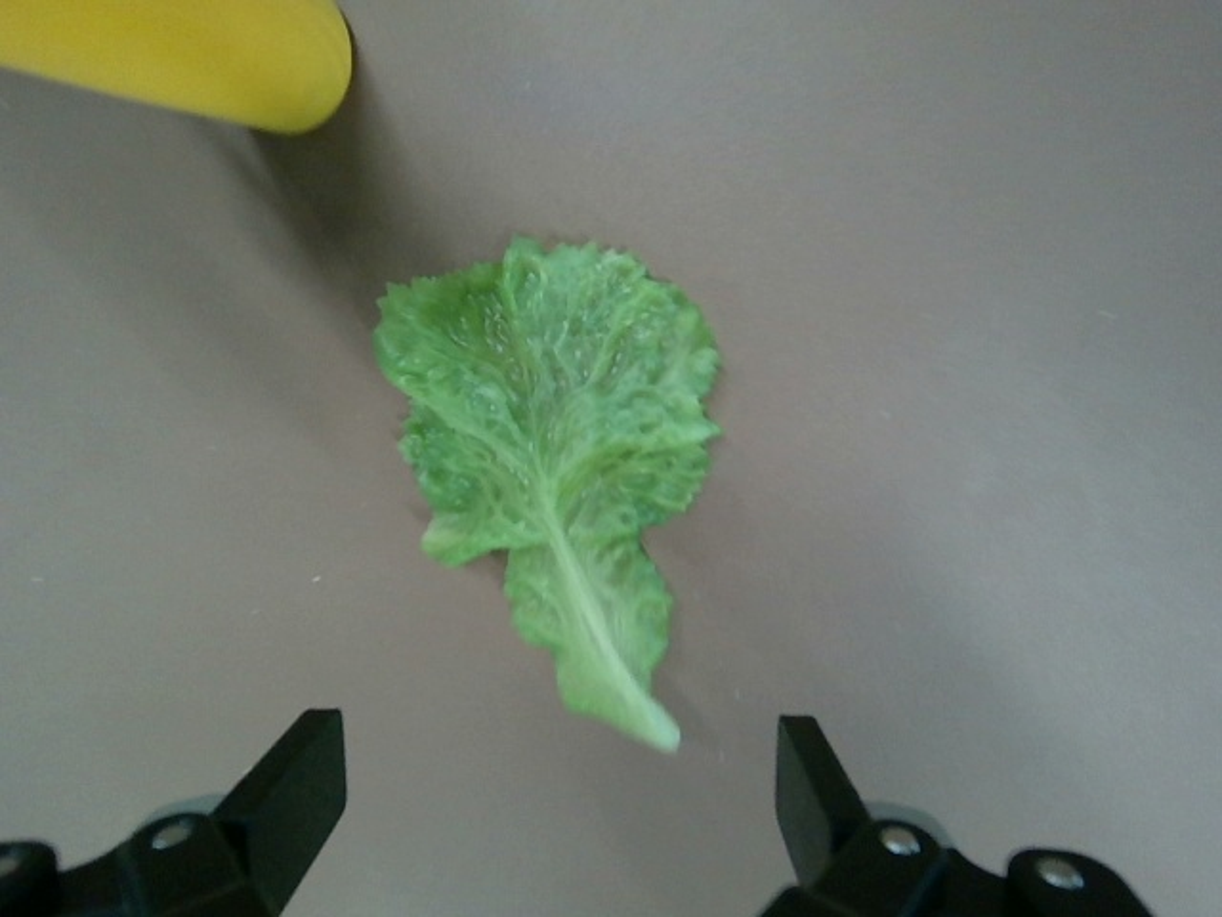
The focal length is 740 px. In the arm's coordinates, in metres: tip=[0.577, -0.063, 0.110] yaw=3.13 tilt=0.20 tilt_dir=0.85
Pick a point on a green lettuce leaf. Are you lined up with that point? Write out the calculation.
Green lettuce leaf: at (554, 371)
Where the gripper would land: (619, 556)
Gap right in the image: about -0.021 m
Gap up in the image: about 0.065 m
Image right, in the arm's axes = (cos(yaw), sin(yaw)) = (cos(3.13), sin(3.13)) = (-1.000, 0.012)
Image up, in the arm's axes = (-sin(yaw), cos(yaw)) = (-0.012, -1.000)
Move = gap right * image right + gap up * image up = -0.021 * (-1.000, 0.012) + 0.065 * (-0.012, -1.000) = (0.020, -0.065) m
New position = tip + move = (0.577, -0.063) + (0.020, -0.065) = (0.597, -0.128) m
Length of the move = sqrt(0.020^2 + (-0.065)^2) = 0.068 m
Lined up (within 0.02 m)? 0.068 >= 0.02, so no
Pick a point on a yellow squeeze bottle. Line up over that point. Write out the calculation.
Yellow squeeze bottle: at (264, 65)
Where the gripper would land: (619, 556)
Gap right in the image: about -0.092 m
Gap up in the image: about 0.153 m
Image right, in the arm's axes = (cos(yaw), sin(yaw)) = (cos(3.13), sin(3.13)) = (-1.000, 0.012)
Image up, in the arm's axes = (-sin(yaw), cos(yaw)) = (-0.012, -1.000)
Move = gap right * image right + gap up * image up = -0.092 * (-1.000, 0.012) + 0.153 * (-0.012, -1.000) = (0.090, -0.154) m
New position = tip + move = (0.577, -0.063) + (0.090, -0.154) = (0.667, -0.217) m
Length of the move = sqrt(0.090^2 + (-0.154)^2) = 0.178 m
Lined up before the move (within 0.02 m)? 0.178 >= 0.02, so no
